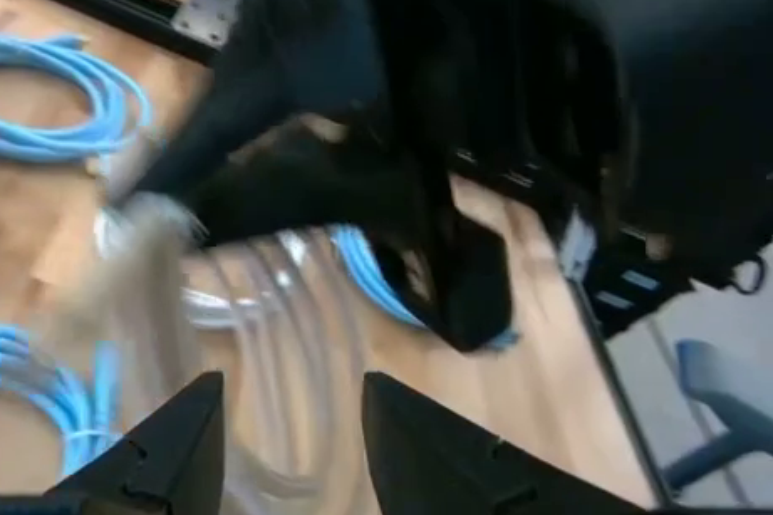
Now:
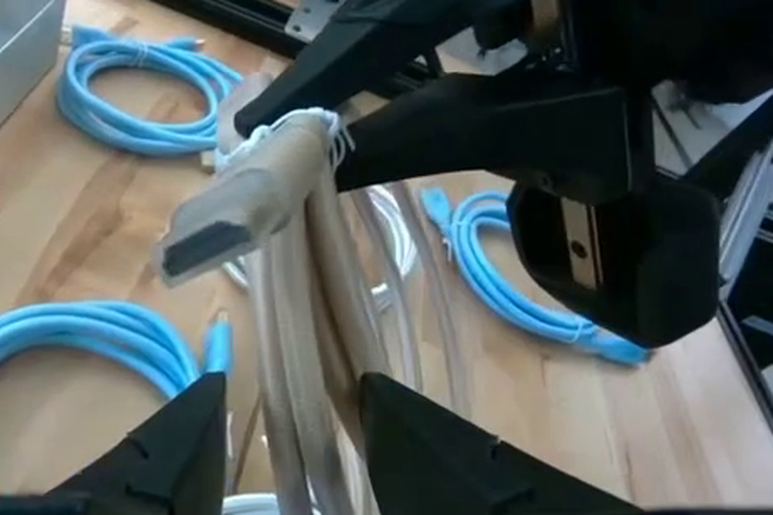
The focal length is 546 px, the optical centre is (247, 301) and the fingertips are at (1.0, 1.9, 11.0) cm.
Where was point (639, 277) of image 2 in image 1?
[450, 305]
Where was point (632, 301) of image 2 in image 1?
[447, 322]
